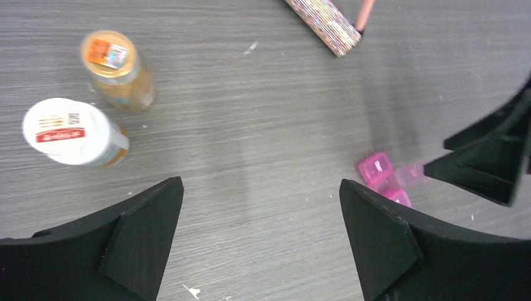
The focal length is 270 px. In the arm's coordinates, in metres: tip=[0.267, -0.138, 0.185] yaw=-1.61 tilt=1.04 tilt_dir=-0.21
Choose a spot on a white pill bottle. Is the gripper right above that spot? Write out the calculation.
White pill bottle: at (69, 130)
Where the gripper would land: (218, 187)
Gap right in the picture ≈ -0.116 m
Gap up in the picture ≈ 0.037 m
Picture right, in the arm's axes = (cos(yaw), sin(yaw)) = (cos(-1.61), sin(-1.61)) = (-0.039, -0.999)
Picture up, in the arm's axes = (-sin(yaw), cos(yaw)) = (0.999, -0.039)
Move = gap right × picture right + gap up × picture up = -0.116 × (-0.039, -0.999) + 0.037 × (0.999, -0.039) = (0.041, 0.114) m
Goal = tip + move = (0.267, -0.138) + (0.041, 0.114) = (0.308, -0.024) m
Distance to move = √(0.041² + 0.114²) = 0.121 m
Lined up (within 0.02 m)? 0.121 ≥ 0.02, so no
